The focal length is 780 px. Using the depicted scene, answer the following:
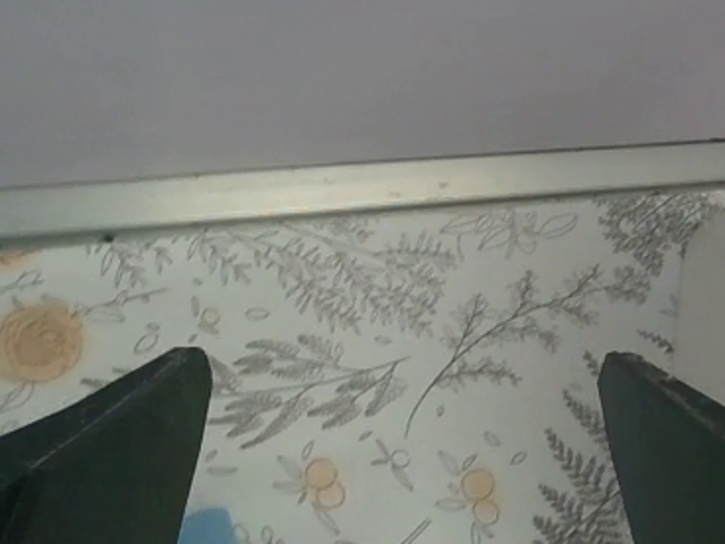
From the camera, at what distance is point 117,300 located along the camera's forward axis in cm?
27.4

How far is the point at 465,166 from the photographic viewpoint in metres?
0.338

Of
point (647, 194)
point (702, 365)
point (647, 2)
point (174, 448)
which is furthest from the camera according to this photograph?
point (647, 194)

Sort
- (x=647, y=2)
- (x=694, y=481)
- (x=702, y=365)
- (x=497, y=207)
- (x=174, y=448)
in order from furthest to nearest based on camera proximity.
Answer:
(x=497, y=207)
(x=702, y=365)
(x=647, y=2)
(x=174, y=448)
(x=694, y=481)

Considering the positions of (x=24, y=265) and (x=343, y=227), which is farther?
(x=343, y=227)

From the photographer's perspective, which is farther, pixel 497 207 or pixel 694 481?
pixel 497 207

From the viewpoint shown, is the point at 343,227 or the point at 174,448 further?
the point at 343,227

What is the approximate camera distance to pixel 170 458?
133 millimetres

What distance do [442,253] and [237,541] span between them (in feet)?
0.433

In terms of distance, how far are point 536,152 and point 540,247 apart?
2.26 inches

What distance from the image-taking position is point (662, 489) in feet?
0.379

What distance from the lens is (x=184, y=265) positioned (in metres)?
0.284

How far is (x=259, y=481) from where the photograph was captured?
263mm

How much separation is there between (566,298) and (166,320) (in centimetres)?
15.8

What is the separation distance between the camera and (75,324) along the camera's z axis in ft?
0.880

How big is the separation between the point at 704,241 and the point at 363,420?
168 millimetres

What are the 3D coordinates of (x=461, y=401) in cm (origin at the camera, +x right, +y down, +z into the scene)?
(3.8, 4.8, 28.9)

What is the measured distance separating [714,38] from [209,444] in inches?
9.76

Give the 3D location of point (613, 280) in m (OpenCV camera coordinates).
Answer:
(0.107, 0.004, 0.323)

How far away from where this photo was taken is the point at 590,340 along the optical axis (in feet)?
1.018

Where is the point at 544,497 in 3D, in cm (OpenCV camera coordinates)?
(6.8, 8.4, 28.2)

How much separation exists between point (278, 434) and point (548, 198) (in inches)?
6.21

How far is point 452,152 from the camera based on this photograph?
1.107ft
